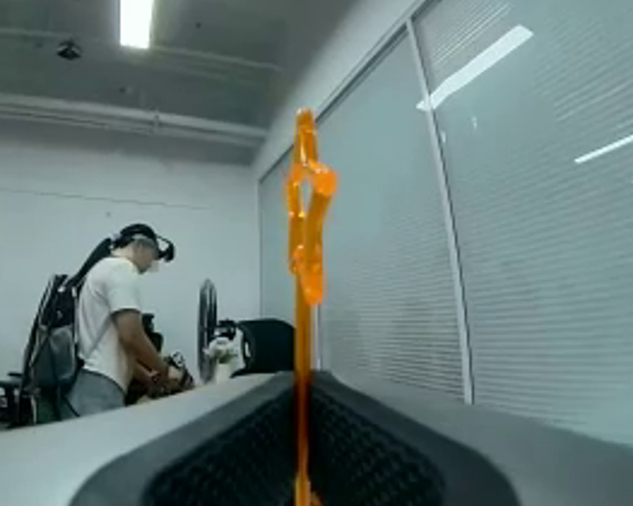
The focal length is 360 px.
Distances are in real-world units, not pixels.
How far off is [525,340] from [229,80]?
327.3 cm

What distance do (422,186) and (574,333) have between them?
0.78 metres

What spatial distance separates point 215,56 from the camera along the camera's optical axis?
2538mm

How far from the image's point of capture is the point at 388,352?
1.60m

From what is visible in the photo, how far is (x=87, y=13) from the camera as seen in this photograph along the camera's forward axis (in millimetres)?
2549

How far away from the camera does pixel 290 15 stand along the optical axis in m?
2.79

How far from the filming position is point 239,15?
280.8 cm

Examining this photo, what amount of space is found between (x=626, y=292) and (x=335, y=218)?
1.49 metres

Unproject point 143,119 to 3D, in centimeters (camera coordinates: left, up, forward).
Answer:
(147.9, 110.2, 276.0)

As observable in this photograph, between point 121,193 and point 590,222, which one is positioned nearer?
point 590,222

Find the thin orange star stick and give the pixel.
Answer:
(304, 302)

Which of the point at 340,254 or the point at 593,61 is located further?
the point at 340,254

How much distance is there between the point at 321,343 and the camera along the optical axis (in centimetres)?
218.4

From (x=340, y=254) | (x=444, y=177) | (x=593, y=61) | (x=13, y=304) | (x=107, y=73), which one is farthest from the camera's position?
(x=107, y=73)

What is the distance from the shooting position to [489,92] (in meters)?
1.10

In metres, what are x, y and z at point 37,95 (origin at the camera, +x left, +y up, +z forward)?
(2.704, 1.428, 2.750)

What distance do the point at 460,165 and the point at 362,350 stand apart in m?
1.00

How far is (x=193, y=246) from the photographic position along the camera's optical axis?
3242mm
